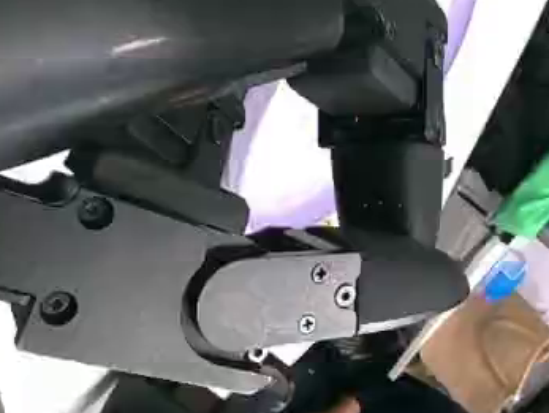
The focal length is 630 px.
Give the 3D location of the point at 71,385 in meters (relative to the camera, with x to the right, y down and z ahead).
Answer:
(-0.116, 0.104, 0.377)

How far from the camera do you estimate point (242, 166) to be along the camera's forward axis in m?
0.302

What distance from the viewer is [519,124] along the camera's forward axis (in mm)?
886

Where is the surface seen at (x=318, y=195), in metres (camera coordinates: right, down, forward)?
(0.030, -0.007, 0.413)

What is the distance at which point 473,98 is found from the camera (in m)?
0.620

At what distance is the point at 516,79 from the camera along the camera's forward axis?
84.8cm

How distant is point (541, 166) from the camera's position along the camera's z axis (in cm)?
89.8

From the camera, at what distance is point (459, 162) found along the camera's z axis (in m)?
0.771

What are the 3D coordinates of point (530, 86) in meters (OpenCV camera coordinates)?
(0.360, -0.171, 0.842)

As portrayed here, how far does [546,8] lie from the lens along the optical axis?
0.767 meters

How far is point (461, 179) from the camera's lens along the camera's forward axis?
39.62 inches

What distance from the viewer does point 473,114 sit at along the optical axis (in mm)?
665
